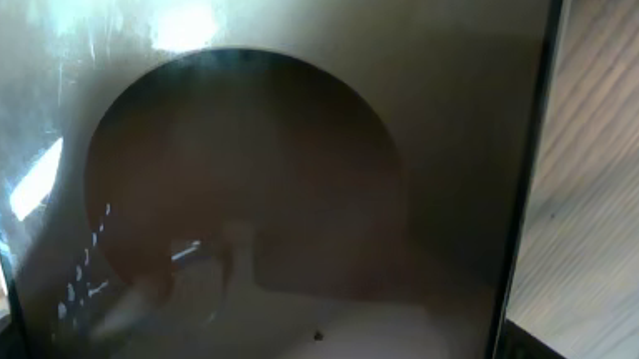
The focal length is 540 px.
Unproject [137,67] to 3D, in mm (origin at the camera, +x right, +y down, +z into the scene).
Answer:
(-26, -16, 76)

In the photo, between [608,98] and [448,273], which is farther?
[608,98]

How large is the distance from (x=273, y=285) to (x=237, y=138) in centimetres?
2.4

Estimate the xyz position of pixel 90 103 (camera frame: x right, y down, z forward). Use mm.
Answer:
(-34, -11, 77)

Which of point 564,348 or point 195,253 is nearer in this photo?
point 195,253

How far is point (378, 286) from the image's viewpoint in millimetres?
88

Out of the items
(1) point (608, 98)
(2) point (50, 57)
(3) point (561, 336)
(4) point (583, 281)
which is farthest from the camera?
(3) point (561, 336)

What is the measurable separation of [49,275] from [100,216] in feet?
0.041

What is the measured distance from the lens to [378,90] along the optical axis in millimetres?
80

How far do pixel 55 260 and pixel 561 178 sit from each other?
27.0cm

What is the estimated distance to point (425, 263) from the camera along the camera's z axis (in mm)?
88

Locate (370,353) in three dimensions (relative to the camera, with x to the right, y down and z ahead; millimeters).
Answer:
(8, 29, 91)

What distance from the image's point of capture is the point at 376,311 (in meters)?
0.089

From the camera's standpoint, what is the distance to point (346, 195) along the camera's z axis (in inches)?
3.29

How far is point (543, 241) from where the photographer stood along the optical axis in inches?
13.42

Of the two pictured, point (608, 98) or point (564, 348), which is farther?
point (564, 348)

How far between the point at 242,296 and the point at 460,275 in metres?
0.035

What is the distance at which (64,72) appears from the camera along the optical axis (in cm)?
7.6

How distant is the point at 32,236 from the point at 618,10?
0.222 metres

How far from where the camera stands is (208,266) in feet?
0.276

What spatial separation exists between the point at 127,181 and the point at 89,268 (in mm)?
15

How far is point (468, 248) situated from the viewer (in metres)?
0.088

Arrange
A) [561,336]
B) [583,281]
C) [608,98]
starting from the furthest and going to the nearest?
[561,336]
[583,281]
[608,98]
